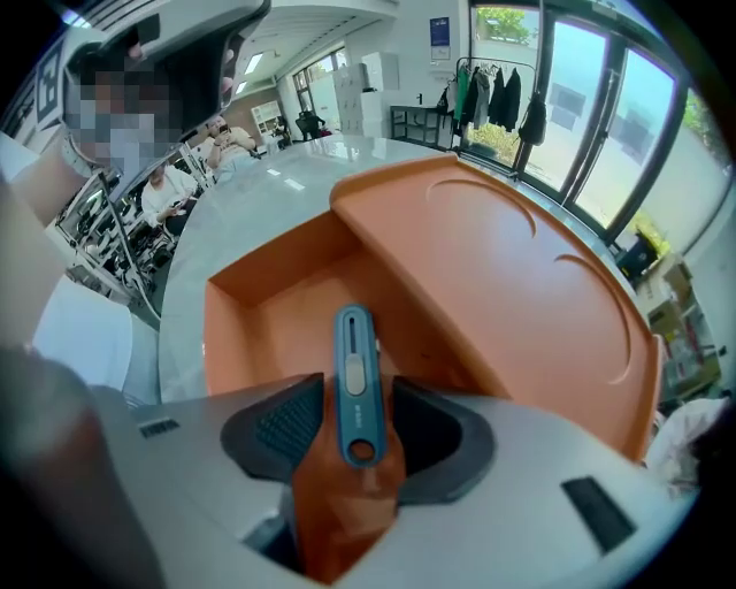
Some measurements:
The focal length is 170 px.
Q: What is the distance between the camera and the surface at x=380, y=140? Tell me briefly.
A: The camera is 455 millimetres from the surface at x=380, y=140.
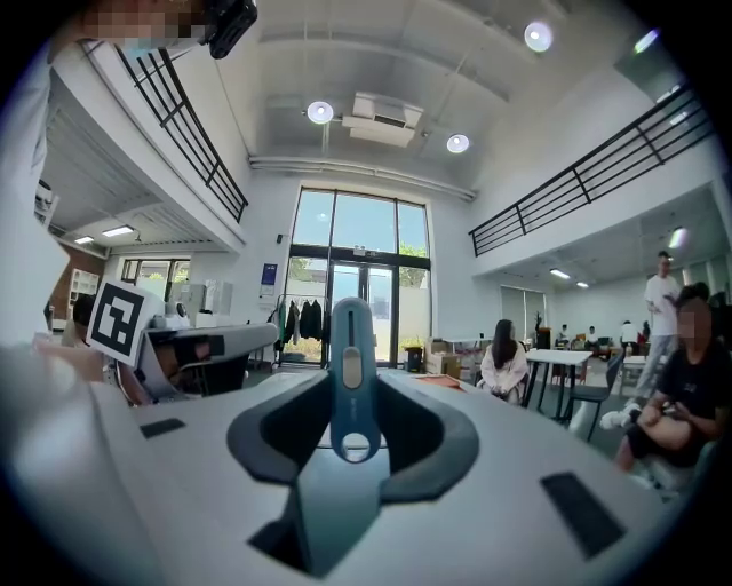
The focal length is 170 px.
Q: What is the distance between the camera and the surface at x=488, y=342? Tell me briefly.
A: The camera is 3583 millimetres from the surface at x=488, y=342.
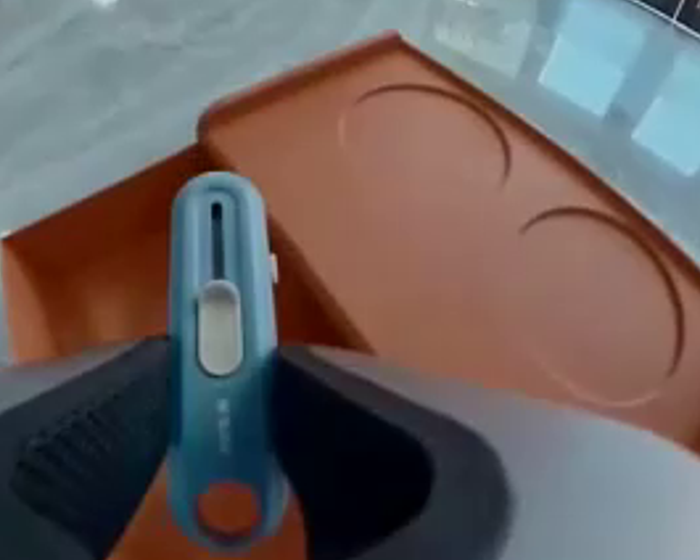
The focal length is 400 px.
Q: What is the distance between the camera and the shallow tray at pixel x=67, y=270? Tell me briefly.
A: The camera is 196 millimetres from the shallow tray at pixel x=67, y=270.
